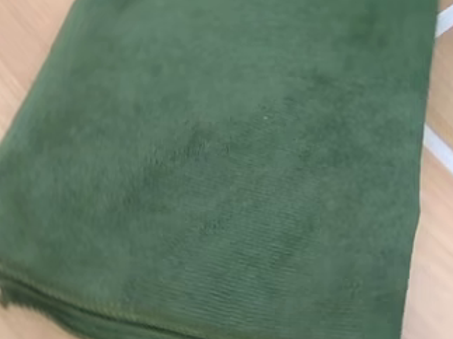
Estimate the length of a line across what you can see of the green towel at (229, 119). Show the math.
Real span ≈ 20.3 cm
Opposite edges: (32, 90), (420, 148)
Span in pixels = √((420 − 32)² + (148 − 90)²) = 392 px
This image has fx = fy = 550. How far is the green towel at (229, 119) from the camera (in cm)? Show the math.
Distance = focal length × real span ÷ span in pixels = 550 × 20.3 ÷ 392 = 28.5 cm
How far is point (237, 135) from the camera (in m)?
0.273
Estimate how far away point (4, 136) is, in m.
0.255
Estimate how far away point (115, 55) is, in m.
0.278
